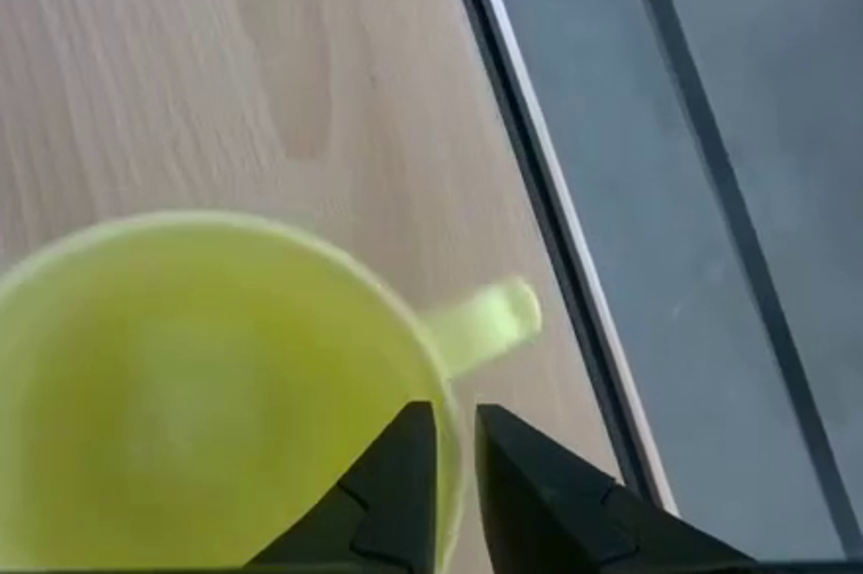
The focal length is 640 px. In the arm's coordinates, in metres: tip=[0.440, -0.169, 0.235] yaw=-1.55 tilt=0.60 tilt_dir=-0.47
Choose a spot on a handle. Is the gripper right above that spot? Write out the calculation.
Handle: at (483, 322)
Going straight down, the gripper lands at: (350, 429)
Offset right in the image ≈ 0.046 m
Offset up in the image ≈ 0.036 m
Image right, in the arm's axes = (cos(yaw), sin(yaw)) = (cos(-1.55), sin(-1.55)) = (0.021, -1.000)
Image up, in the arm's axes = (-sin(yaw), cos(yaw)) = (1.000, 0.021)
Move = offset right * image right + offset up * image up = 0.046 * (0.021, -1.000) + 0.036 * (1.000, 0.021) = (0.037, -0.045) m
Goal = tip + move = (0.440, -0.169) + (0.037, -0.045) = (0.477, -0.214) m
Length of the move = sqrt(0.037^2 + (-0.045)^2) = 0.058 m
Lined up (within 0.02 m)? 0.058 >= 0.02, so no
